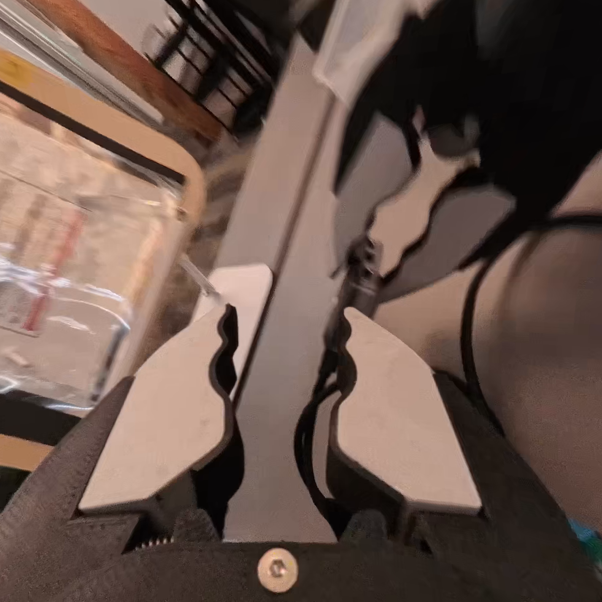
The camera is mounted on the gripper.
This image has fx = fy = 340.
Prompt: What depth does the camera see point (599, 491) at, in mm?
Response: approx. 172mm

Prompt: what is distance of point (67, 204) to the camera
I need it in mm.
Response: approx. 314mm

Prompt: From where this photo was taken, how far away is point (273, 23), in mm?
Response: approx. 789mm

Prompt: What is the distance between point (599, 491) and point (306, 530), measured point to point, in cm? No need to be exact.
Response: approx. 20cm

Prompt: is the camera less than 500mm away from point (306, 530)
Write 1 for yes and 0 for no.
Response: 1

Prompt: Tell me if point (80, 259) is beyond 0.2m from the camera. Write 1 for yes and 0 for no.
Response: 1

